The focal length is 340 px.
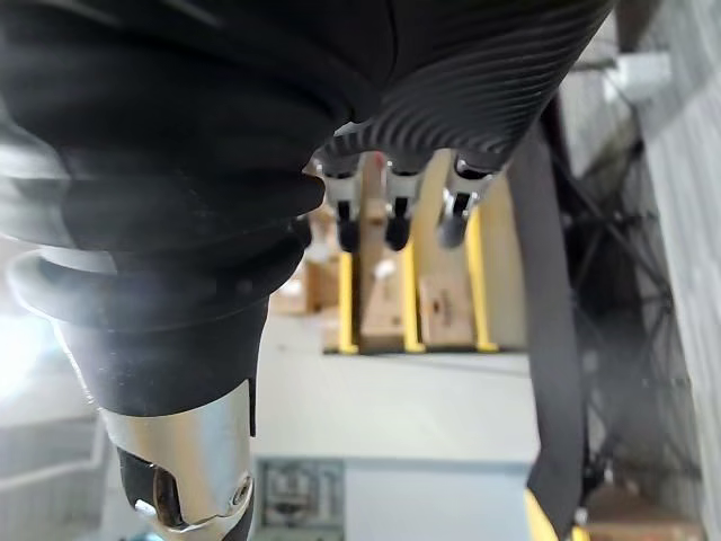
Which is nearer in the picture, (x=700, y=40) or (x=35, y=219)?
(x=35, y=219)

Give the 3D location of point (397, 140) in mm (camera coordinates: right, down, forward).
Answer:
(10, -31, 75)

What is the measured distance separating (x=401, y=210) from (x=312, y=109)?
8.8cm

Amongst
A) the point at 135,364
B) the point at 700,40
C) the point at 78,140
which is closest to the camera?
the point at 78,140

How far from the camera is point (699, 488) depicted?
103.7 cm

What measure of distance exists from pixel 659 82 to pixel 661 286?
65.7 cm

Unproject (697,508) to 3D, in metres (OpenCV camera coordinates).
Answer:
(1.097, 0.710, 1.044)

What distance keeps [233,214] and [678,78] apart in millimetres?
1478

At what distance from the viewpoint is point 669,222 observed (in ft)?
3.60

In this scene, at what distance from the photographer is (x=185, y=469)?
0.08 metres

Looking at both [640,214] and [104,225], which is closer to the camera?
[104,225]

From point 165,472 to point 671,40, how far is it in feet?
5.08

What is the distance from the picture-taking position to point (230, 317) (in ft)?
0.21

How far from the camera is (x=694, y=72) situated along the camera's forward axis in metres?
0.92

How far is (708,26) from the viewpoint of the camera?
845mm

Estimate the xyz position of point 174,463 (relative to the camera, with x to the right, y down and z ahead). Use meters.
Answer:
(-0.039, 0.040, 0.076)

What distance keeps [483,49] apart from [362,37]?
0.067 ft

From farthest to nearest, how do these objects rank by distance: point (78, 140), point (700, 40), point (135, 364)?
1. point (700, 40)
2. point (135, 364)
3. point (78, 140)

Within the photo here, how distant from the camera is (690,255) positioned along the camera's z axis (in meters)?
1.02

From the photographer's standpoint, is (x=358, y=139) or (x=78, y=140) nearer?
(x=78, y=140)

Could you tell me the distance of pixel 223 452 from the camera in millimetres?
79

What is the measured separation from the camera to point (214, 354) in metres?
0.07

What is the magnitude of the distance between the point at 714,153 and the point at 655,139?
0.27 m
